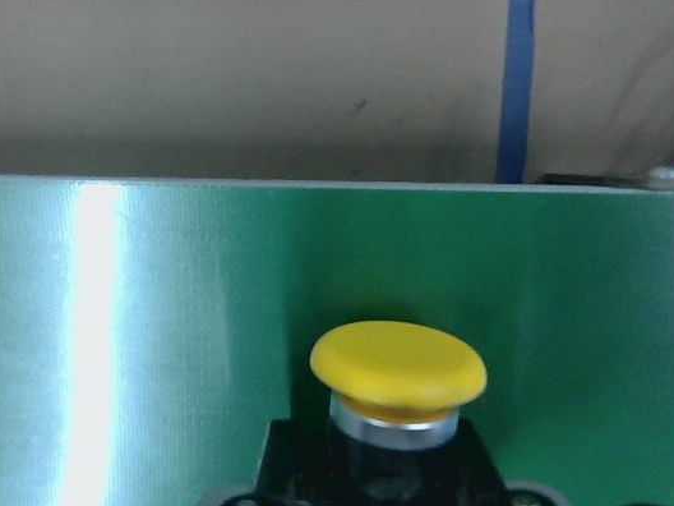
Q: Tell me how far into the scene the spot at <446, 145> sits, measured from the camera. Roughly is fine. Reply in plain English.
A: 9 inches.
Q: How far into the scene is the spot at <509, 339>, counting from the camera? Roughly is fine. Reply in plain English.
A: 6 inches.
Q: What's the z-distance of the spot at <424, 419> from the camera? Roughly is fine. Reply in plain English.
A: Looks like 5 inches.
Q: Distance, the spot at <509, 339> to the spot at <101, 26>? Roughly is fine. Reply in plain English.
A: Straight line: 7 inches.
